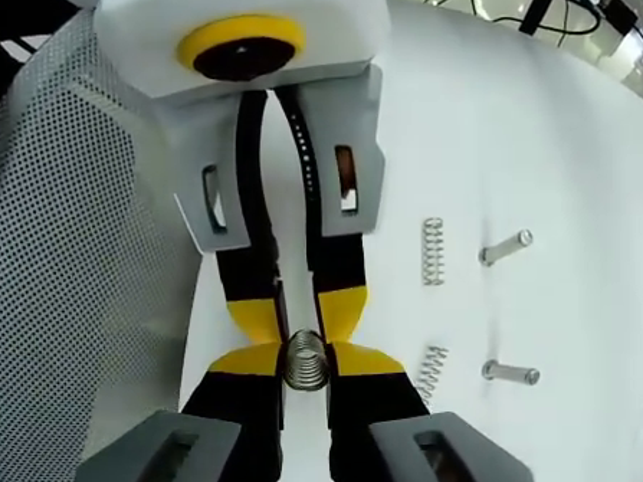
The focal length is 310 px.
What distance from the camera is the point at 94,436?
151 mm

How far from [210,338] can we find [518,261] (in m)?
0.263

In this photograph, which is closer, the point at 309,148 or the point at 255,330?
the point at 309,148

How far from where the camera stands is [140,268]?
0.213 meters

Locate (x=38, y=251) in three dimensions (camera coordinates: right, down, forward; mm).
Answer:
(-174, 12, 128)

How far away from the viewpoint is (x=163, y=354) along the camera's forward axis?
0.782 ft

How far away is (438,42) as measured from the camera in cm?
30.8

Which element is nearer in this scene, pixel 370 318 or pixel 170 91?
pixel 170 91

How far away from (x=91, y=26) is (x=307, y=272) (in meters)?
0.235

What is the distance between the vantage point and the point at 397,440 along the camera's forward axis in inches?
2.14

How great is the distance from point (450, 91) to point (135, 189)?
32.2cm

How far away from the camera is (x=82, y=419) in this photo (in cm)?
14.5

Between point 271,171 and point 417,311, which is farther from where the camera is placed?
point 271,171

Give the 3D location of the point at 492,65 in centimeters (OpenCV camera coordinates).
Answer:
(23.0, -21.9, 30.3)

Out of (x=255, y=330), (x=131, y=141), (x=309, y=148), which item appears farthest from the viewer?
(x=131, y=141)

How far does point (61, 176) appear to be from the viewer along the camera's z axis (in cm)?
13.7

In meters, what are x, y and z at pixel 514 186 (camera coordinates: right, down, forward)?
(0.190, -0.048, 0.252)

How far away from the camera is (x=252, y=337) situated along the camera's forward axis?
12.9 cm

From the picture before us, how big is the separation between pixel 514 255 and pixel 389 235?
0.395 ft

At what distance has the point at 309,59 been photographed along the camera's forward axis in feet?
0.215

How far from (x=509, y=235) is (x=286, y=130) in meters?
0.224

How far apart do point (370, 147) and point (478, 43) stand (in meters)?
0.373

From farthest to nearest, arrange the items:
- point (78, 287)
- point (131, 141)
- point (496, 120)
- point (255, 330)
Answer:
point (496, 120)
point (131, 141)
point (78, 287)
point (255, 330)
